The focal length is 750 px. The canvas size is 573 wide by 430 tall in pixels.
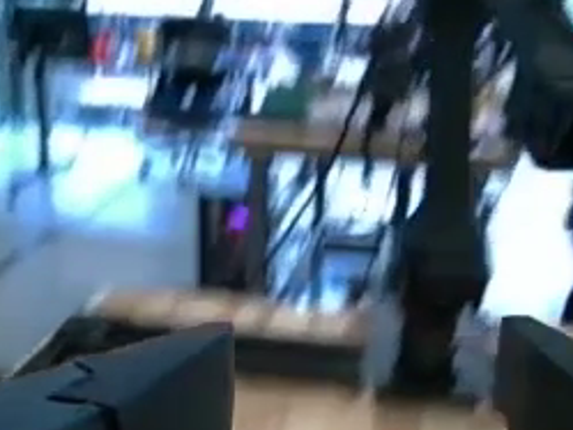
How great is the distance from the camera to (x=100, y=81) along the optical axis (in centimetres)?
437.5

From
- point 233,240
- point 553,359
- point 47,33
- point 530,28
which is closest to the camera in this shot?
point 553,359

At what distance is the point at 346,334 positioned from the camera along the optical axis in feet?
2.686

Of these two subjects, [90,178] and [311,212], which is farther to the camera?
[90,178]

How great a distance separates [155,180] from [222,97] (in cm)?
93.8

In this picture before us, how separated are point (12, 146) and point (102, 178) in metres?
0.627

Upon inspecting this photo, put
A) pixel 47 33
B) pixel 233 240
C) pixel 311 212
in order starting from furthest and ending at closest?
pixel 47 33, pixel 311 212, pixel 233 240

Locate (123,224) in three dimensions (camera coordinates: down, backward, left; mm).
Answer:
(47, -3778, 823)

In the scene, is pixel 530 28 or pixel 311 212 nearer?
pixel 530 28

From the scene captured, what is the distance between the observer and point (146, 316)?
2.777 ft

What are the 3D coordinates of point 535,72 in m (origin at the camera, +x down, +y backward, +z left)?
(-0.090, -0.468, -0.157)

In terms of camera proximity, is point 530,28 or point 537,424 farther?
point 530,28

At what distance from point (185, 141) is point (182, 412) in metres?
3.792

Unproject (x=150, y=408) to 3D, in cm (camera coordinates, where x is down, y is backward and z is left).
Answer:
(2.0, -7.5, 1.4)

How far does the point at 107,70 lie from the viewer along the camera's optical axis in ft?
14.160

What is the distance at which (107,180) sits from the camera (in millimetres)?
4507

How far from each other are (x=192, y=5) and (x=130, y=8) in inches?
14.92

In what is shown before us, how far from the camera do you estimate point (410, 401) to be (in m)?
0.714

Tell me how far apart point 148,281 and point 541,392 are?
10.093 ft

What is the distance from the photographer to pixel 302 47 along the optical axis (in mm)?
3961

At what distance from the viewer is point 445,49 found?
625 millimetres

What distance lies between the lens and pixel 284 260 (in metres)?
2.801

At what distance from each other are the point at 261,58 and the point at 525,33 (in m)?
3.478
